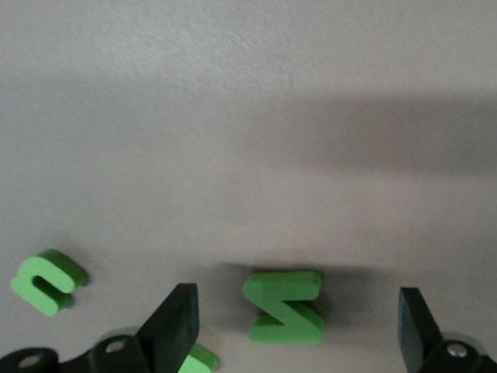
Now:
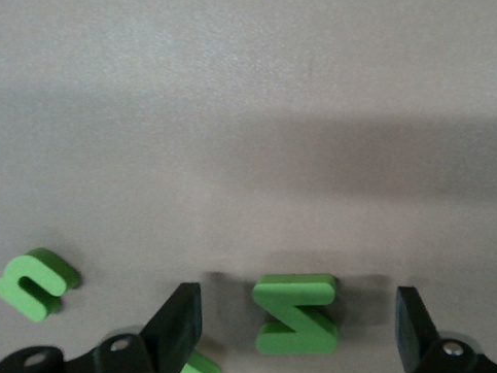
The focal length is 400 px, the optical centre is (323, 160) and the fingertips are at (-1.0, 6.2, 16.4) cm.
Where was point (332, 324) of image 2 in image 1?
[318, 317]
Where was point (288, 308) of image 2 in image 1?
[277, 303]
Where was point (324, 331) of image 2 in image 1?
[310, 323]
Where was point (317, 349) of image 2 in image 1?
[304, 340]
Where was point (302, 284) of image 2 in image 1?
[289, 281]
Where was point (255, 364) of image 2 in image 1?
[249, 353]
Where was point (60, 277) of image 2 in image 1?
[68, 276]
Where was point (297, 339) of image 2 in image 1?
[286, 331]
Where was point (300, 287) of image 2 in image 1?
[288, 284]
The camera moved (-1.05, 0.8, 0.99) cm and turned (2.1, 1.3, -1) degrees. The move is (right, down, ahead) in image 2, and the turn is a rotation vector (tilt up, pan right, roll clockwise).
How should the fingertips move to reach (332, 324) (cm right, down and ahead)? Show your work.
Match in image 1: (318, 317)
Lens distortion: small
Corrected for the turn = (318, 317) rotated by (-2.1, -1.3, 1) degrees = (306, 334)
Disparity in x = 306 − 332 = -26 px
Pixels from centre = 306 − 323 = -17 px
Depth = (focal length × move right − pixels from centre × move ahead) ÷ disparity = (400 × (-1.05) − (-17) × 0.99) ÷ (-26) = (-420 − (-16.83)) ÷ (-26) = -403.17 ÷ (-26) = 15.5 cm
Right of the camera = (x − centre x) × depth ÷ focal length = (332 − 323) × 15.5 ÷ 400 = 0.3 cm
Down from the camera = (y − centre y) × depth ÷ focal length = (324 − 160) × 15.5 ÷ 400 = 6.4 cm
Offset = (right, down, depth) − fingertips = (0.3, 6.4, 15.5) − (-1.0, 6.2, 16.4) = (1.3, 0.2, -0.9) cm
Between the fingers? yes
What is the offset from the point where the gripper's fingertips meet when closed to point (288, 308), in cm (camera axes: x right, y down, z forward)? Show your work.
Match in image 1: (277, 303)
Lens distortion: small
Corrected for the turn = (277, 303) rotated by (-2.1, -1.3, 1) degrees = (264, 319)
Disparity in x = 264 − 288 = -24 px
Pixels from centre = 264 − 323 = -59 px
Depth = (focal length × move right − pixels from centre × move ahead) ÷ disparity = (400 × (-1.05) − (-59) × 0.99) ÷ (-24) = (-420 − (-58.41)) ÷ (-24) = -361.59 ÷ (-24) = 15.1 cm
Right of the camera = (x − centre x) × depth ÷ focal length = (288 − 323) × 15.1 ÷ 400 = -1.3 cm
Down from the camera = (y − centre y) × depth ÷ focal length = (308 − 160) × 15.1 ÷ 400 = 5.6 cm
Offset = (right, down, depth) − fingertips = (-1.3, 5.6, 15.1) − (-1.0, 6.2, 16.4) = (-0.3, -0.6, -1.3) cm
Between the fingers? yes
